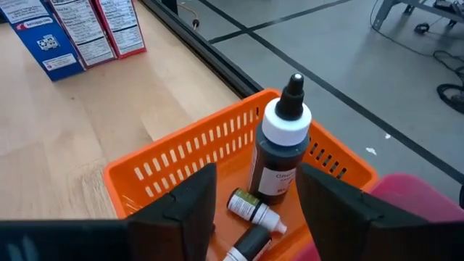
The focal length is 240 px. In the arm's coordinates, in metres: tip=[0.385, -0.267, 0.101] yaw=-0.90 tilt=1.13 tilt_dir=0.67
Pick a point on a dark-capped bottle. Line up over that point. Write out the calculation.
Dark-capped bottle: pixel (279, 156)
Where the gripper would land: (246, 235)
Offset right in the image ≈ 0.016 m
Offset up in the image ≈ 0.024 m
Image right, in the arm's axes = (cos(yaw), sin(yaw)) = (cos(-0.90), sin(-0.90)) = (0.622, -0.783)
Image up, in the arm's axes = (-sin(yaw), cos(yaw)) = (0.783, 0.622)
Move = offset right × image right + offset up × image up = 0.016 × (0.622, -0.783) + 0.024 × (0.783, 0.622) = (0.029, 0.002) m
Goal = tip + move = (0.385, -0.267) + (0.029, 0.002) = (0.414, -0.265) m
Distance to move = √(0.029² + 0.002²) = 0.029 m
Lined up before the move (within 0.02 m)? 0.029 ≥ 0.02, so no
